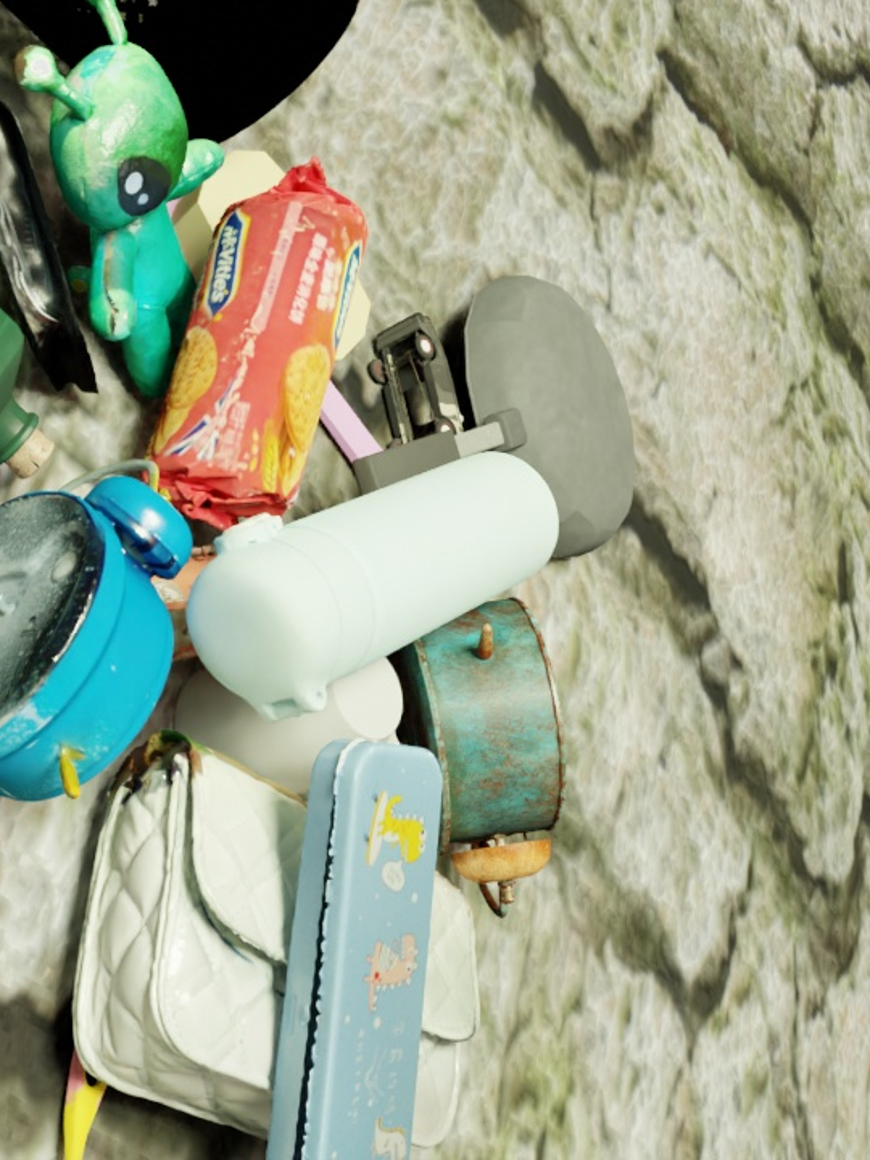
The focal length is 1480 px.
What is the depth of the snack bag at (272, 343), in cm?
69.5
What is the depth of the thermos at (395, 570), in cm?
62.6
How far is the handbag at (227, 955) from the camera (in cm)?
62.6
